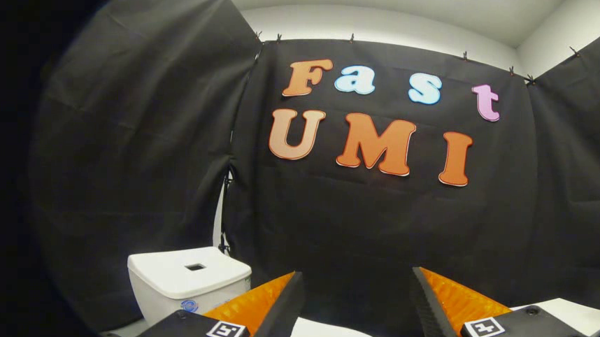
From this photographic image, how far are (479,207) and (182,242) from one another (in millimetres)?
1598

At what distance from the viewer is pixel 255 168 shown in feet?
4.389

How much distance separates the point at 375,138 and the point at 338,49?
0.753 metres

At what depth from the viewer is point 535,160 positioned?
73.3 cm

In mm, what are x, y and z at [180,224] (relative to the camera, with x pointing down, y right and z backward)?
(331, -692, -1123)

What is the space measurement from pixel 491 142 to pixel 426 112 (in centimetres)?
39.5

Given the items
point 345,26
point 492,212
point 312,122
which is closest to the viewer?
point 492,212

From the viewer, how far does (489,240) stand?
0.776 metres

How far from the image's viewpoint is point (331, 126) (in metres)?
1.186

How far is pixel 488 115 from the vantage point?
2.909 feet

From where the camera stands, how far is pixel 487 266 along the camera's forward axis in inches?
29.45

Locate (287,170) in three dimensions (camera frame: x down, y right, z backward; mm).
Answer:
(10, -67, -1235)

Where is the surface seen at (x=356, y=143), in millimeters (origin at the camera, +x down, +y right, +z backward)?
(-145, 277, -1117)

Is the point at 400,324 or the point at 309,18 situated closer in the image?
the point at 400,324

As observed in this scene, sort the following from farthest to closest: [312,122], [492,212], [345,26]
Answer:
1. [345,26]
2. [312,122]
3. [492,212]

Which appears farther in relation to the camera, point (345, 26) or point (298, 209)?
point (345, 26)

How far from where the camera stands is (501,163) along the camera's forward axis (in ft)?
2.675

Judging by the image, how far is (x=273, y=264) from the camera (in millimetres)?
1214

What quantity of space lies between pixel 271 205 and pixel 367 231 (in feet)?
1.769

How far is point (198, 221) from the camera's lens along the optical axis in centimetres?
124.1

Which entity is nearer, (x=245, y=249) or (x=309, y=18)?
(x=245, y=249)

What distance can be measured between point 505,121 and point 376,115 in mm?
736

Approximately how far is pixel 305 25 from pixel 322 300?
248.0cm
